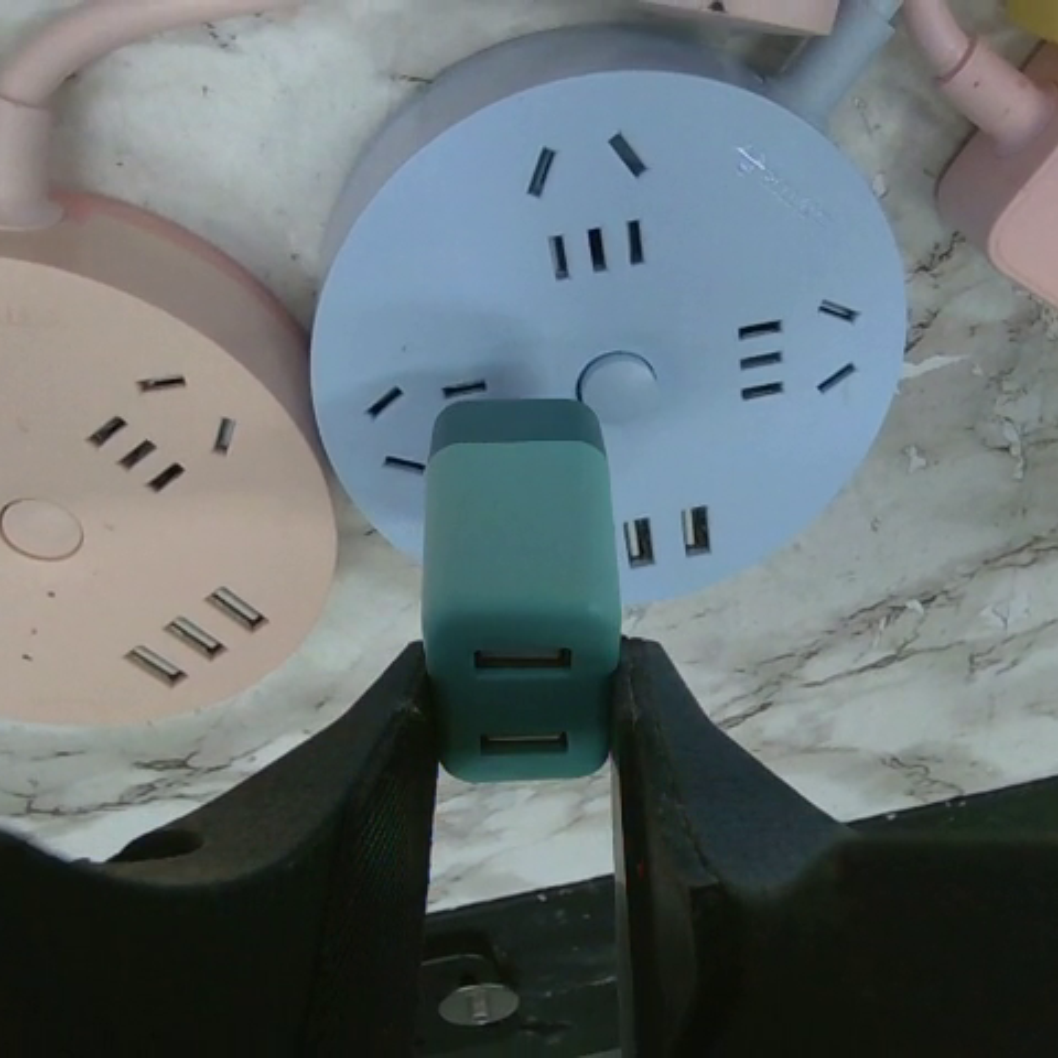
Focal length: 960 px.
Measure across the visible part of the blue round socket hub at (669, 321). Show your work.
Actual size ≈ 10.4 cm
Edge pixels: (328, 248), (901, 372)
Size in the image = √((901 - 328)² + (372 - 248)²) = 586 px
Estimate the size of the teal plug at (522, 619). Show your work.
Actual size ≈ 5.5 cm
Edge pixels: (522, 402), (522, 779)
Size in the image = 779 - 402 = 377 px
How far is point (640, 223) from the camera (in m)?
0.154
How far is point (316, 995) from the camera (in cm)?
6.4
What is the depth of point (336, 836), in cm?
7.6
